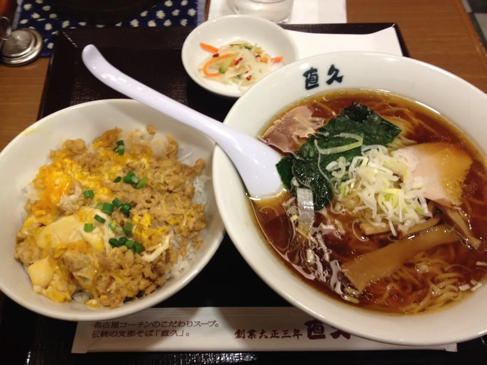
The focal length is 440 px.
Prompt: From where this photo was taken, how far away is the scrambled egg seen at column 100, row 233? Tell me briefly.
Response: About 27.1 centimetres.

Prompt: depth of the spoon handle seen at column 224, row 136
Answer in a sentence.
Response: The depth is 26.1 centimetres.

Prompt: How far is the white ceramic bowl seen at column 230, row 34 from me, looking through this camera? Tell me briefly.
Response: Around 43.0 centimetres.

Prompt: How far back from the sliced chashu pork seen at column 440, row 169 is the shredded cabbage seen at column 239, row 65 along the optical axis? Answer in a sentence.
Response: The shredded cabbage seen at column 239, row 65 is 11.8 centimetres farther back.

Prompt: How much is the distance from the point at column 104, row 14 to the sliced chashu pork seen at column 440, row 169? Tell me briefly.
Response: Just about 34.1 centimetres.

